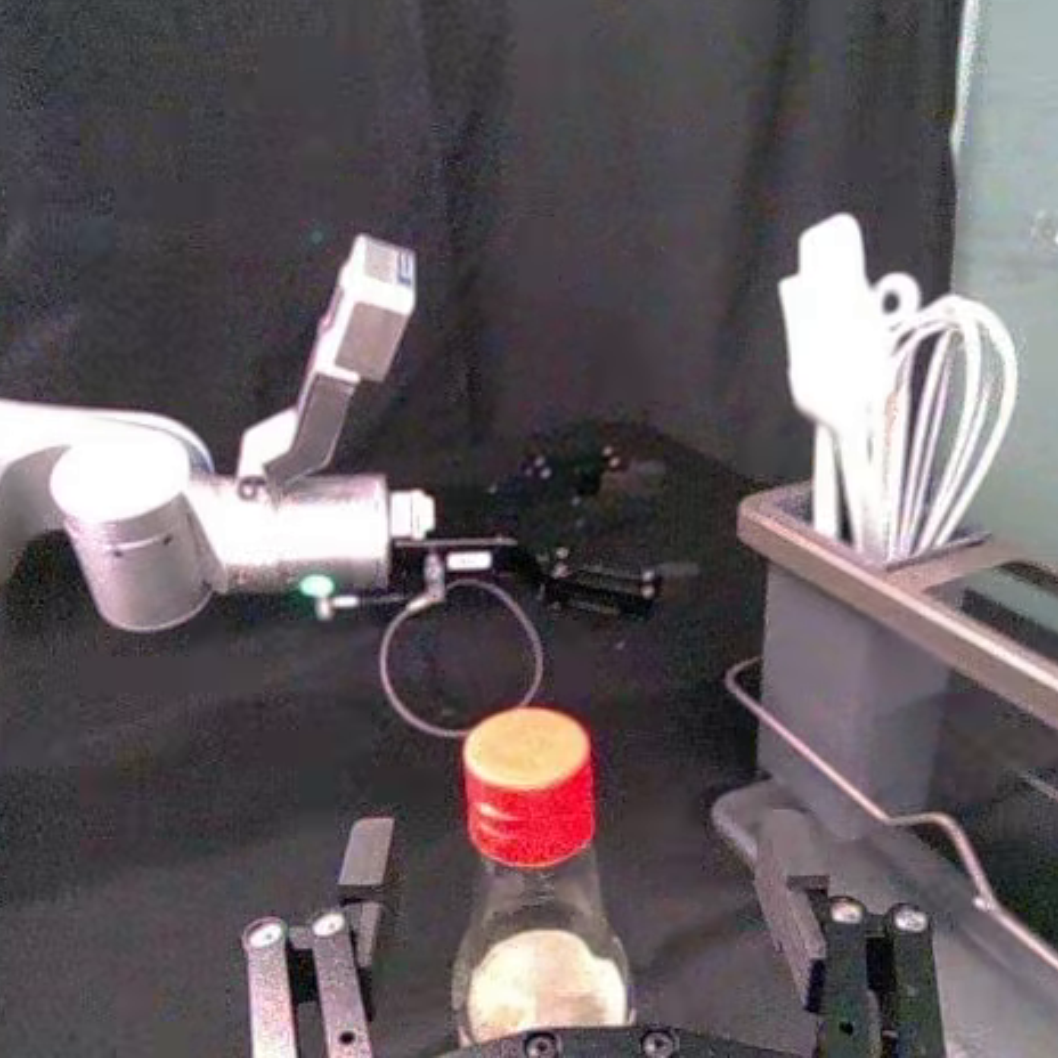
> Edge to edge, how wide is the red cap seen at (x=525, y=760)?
I'd estimate 2.9 centimeters.
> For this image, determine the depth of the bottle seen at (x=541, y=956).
Maybe 21.3 centimeters.
